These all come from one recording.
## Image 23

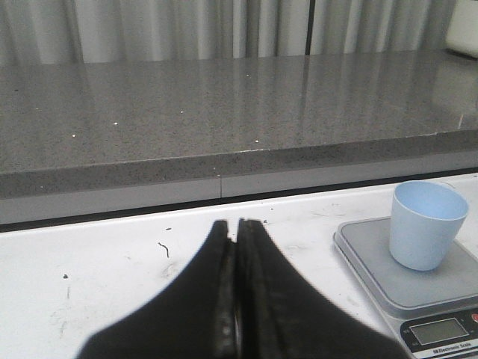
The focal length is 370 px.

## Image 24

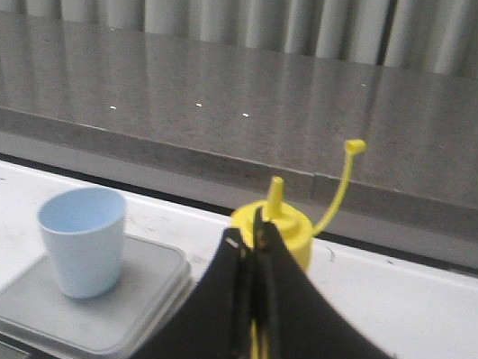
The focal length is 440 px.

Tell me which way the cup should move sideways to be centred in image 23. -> left
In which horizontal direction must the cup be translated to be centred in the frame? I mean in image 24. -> right
